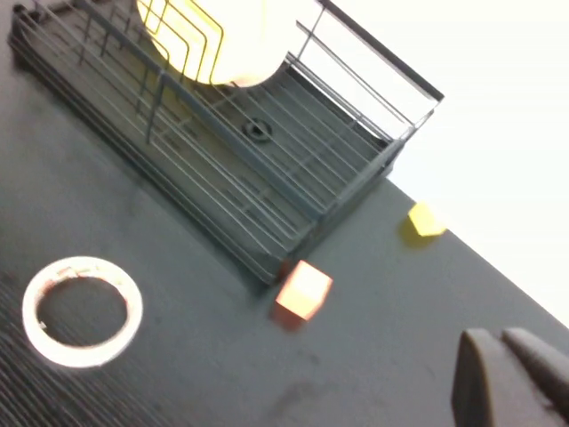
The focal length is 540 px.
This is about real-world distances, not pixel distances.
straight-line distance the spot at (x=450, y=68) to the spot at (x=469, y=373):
0.584 m.
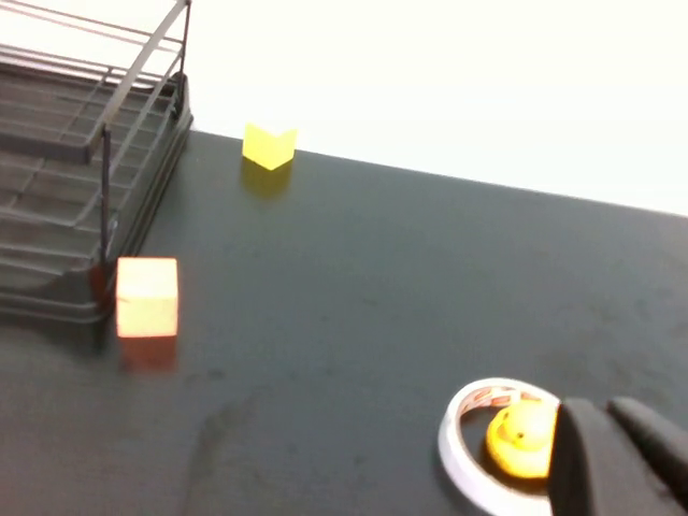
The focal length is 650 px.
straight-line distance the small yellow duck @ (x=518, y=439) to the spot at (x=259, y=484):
0.150 m.
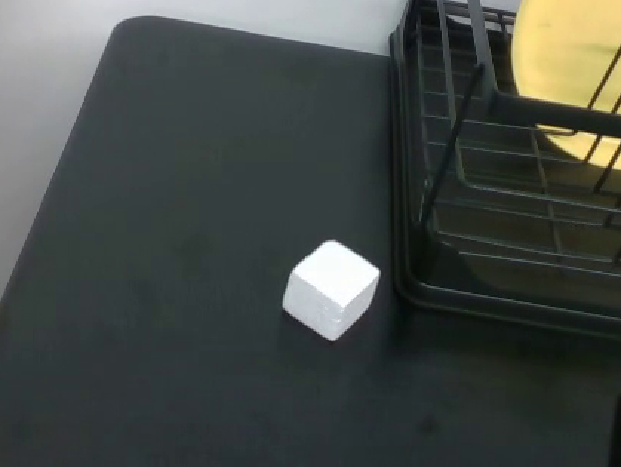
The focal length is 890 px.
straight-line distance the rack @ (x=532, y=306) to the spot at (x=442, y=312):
0.049 m.
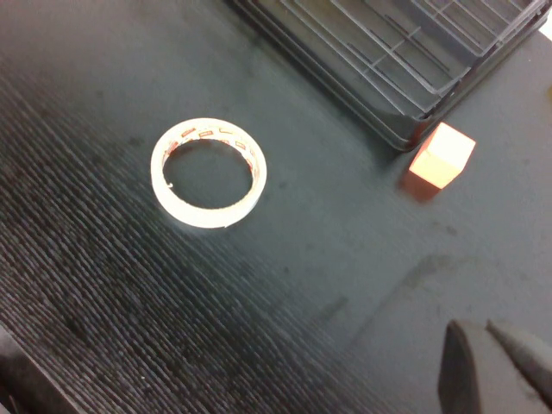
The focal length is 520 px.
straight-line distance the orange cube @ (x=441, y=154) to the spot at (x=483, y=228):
0.082 m.
